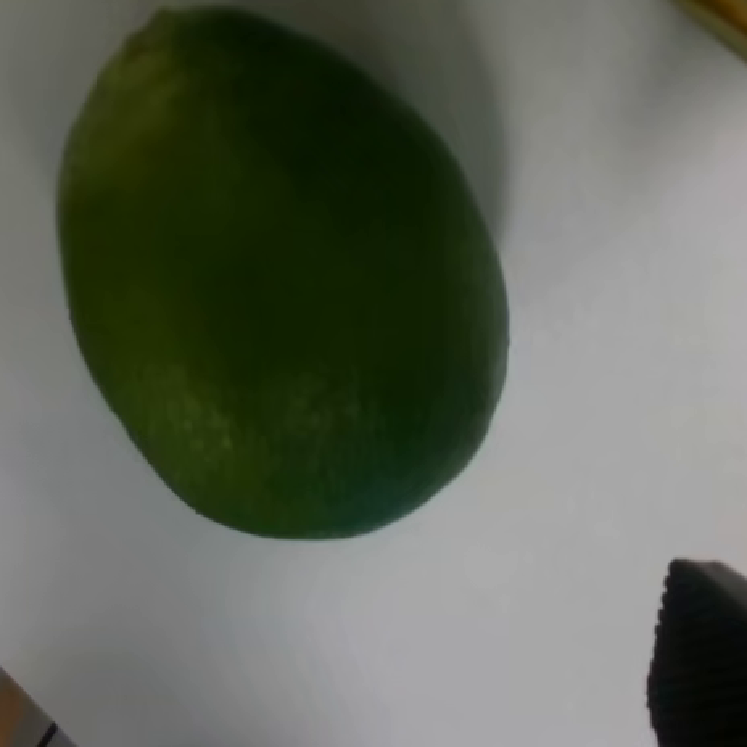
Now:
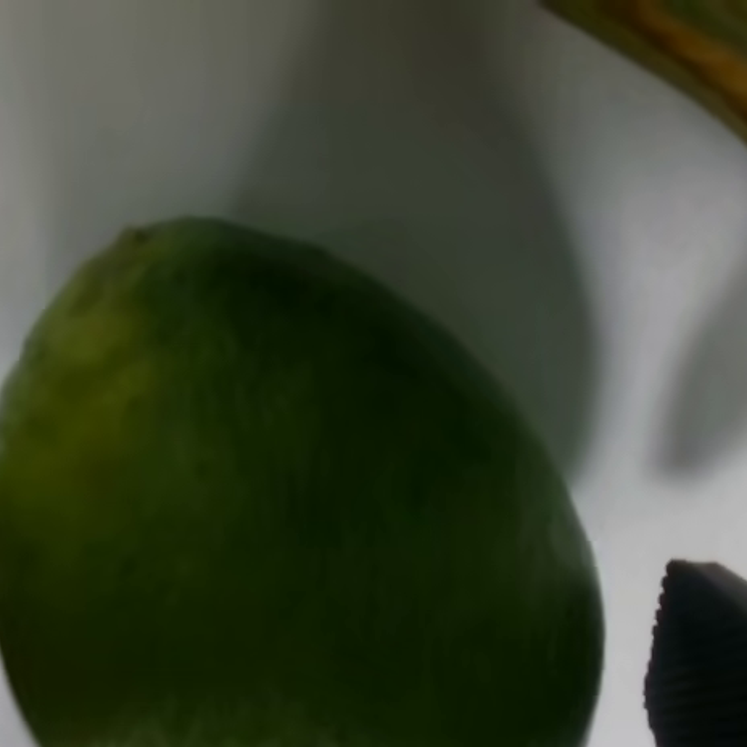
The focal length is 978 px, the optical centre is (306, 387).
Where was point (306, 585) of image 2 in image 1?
[303, 269]
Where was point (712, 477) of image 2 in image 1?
[603, 271]
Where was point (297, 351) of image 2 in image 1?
[291, 109]
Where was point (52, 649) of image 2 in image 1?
[120, 332]
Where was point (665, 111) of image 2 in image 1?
out of view
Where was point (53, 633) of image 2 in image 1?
[121, 319]
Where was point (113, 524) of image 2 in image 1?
[164, 232]
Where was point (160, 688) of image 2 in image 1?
[201, 347]
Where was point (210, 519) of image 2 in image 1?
[234, 223]
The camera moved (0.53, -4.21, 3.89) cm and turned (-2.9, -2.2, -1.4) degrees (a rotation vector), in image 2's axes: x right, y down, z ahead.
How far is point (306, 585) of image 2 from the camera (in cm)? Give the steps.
Match in image 1: (303, 269)
Lens distortion: small
Without the rotation = (303, 269) rotated by (2.9, 2.2, 1.4) degrees = (344, 219)
Disparity in y = 219 - 585 = -366 px
Pixels from centre = 219 - 387 = -168 px
Depth = (focal length × move down - pixels from centre × move ahead) / disparity = (978 × (-4.21) - (-168) × 3.89) / (-366) = (-4117.38 - (-653.52)) / (-366) = -3463.86 / (-366) = 9.5 cm
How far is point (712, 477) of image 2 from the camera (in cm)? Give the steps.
Match in image 1: (603, 271)
Lens distortion: small
Without the rotation = (603, 271) rotated by (2.9, 2.2, 1.4) degrees = (650, 227)
Disparity in y = 227 - 477 = -250 px
Pixels from centre = 227 - 387 = -160 px
Depth = (focal length × move down - pixels from centre × move ahead) / disparity = (978 × (-4.21) - (-160) × 3.89) / (-250) = (-4117.38 - (-622.4)) / (-250) = -3494.98 / (-250) = 14.0 cm
